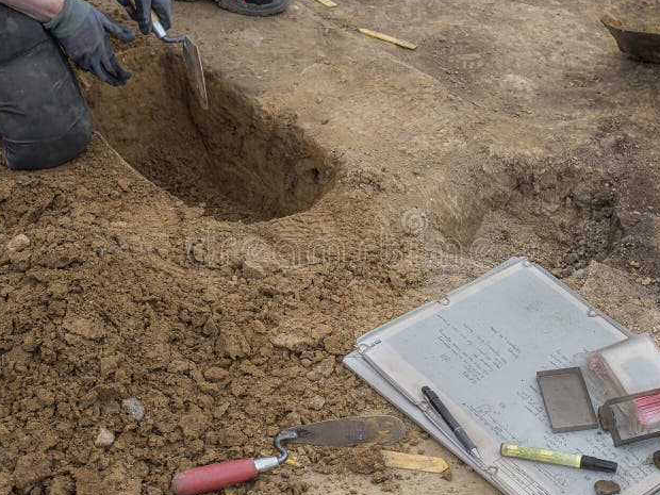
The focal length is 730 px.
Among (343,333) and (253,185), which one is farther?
(253,185)

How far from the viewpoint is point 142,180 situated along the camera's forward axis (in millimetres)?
3190

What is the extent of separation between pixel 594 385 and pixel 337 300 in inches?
36.2

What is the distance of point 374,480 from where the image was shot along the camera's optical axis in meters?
2.12

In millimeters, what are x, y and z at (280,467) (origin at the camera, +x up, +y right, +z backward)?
(-650, -146, -2164)

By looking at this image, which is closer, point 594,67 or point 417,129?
point 417,129

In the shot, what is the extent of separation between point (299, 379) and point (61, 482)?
0.76 metres

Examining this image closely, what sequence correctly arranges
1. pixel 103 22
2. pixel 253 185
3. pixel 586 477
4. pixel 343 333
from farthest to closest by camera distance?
pixel 253 185
pixel 103 22
pixel 343 333
pixel 586 477

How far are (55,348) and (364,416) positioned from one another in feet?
3.24

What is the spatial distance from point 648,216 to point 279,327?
1691mm

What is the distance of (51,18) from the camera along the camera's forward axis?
9.76 ft

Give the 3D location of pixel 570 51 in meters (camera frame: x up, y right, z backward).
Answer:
(1.13, 1.39, -4.16)

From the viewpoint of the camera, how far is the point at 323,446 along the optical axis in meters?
2.22

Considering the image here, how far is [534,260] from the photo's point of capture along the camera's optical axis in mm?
3060

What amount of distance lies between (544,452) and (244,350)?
993 mm

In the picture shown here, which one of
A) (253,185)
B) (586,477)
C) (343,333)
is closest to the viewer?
(586,477)

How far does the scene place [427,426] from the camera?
7.31 ft

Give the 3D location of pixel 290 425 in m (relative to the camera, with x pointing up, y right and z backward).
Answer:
(-0.55, -0.12, -2.27)

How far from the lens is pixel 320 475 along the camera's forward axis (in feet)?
7.07

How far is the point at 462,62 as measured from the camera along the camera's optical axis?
13.3 feet

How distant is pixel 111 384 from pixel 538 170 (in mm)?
2061

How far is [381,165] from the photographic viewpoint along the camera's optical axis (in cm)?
317
